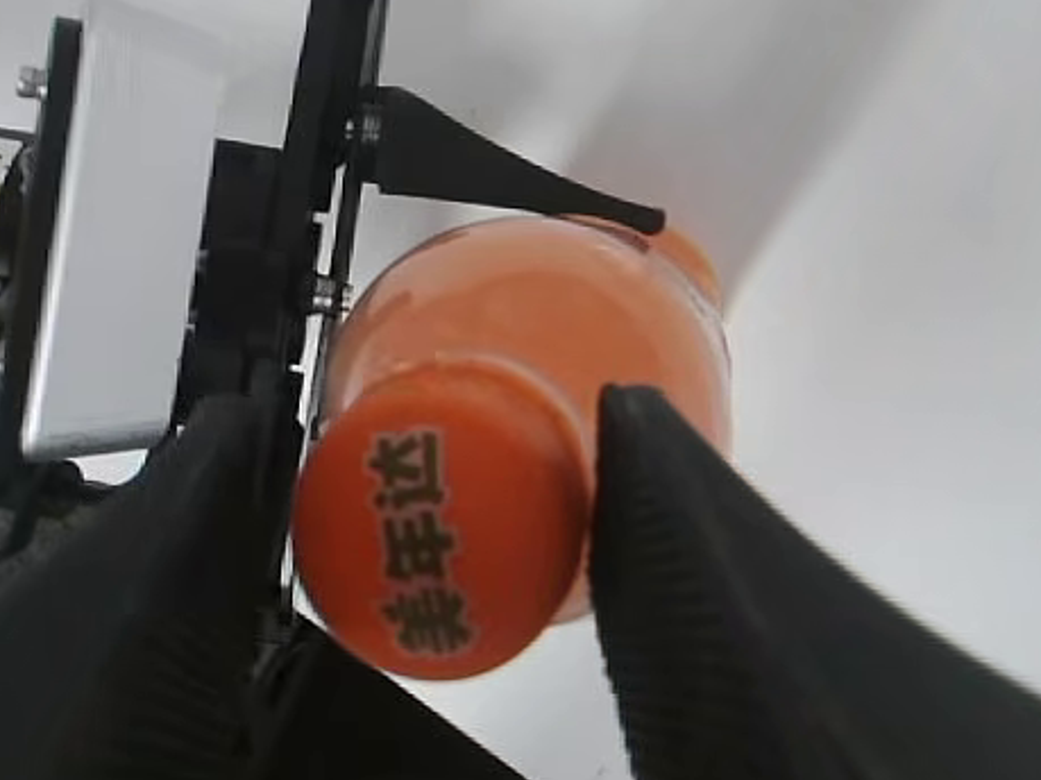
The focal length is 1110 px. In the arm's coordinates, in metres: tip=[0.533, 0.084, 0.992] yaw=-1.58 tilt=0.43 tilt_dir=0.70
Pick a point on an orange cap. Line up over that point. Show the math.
Orange cap: pixel (443, 502)
Going straight down, the gripper lands at: (430, 477)
Error right in the image ≈ 0.005 m
Error up in the image ≈ 0.002 m
Image right, in the arm's axes = (cos(yaw), sin(yaw)) = (cos(-1.58), sin(-1.58)) = (-0.009, -1.000)
Image up, in the arm's axes = (-sin(yaw), cos(yaw)) = (1.000, -0.009)
Move = error right × image right + error up × image up = 0.005 × (-0.009, -1.000) + 0.002 × (1.000, -0.009) = (0.002, -0.005) m
New position = tip + move = (0.533, 0.084) + (0.002, -0.005) = (0.535, 0.079) m
Length of the move = √(0.002² + (-0.005)²) = 0.005 m
Lined up before the move (within 0.02 m)? 0.005 < 0.02, so yes
